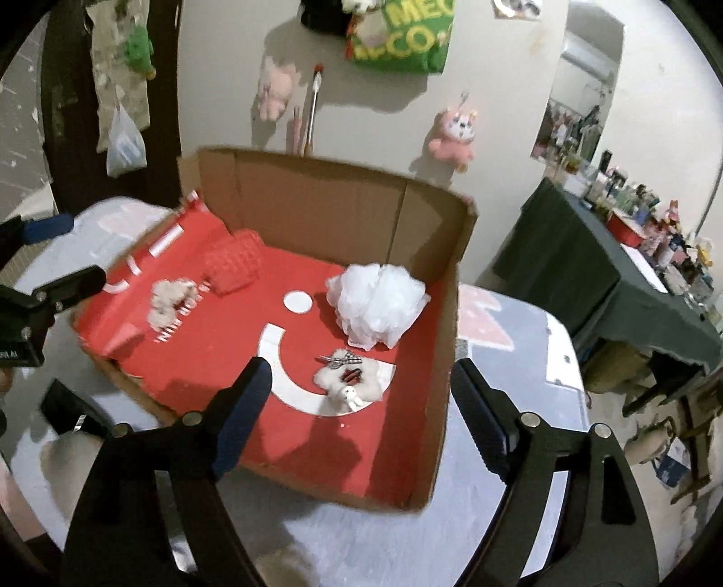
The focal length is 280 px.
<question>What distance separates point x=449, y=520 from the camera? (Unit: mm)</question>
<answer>161 mm</answer>
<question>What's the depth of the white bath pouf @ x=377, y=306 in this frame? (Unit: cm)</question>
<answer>25.1 cm</answer>
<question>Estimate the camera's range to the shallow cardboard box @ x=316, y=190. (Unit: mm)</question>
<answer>301 mm</answer>
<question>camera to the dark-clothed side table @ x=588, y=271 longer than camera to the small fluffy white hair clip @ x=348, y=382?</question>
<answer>yes</answer>
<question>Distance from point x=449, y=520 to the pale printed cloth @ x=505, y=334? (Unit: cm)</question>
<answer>23.2 cm</answer>
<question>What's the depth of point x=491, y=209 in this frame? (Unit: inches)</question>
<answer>43.4 in</answer>
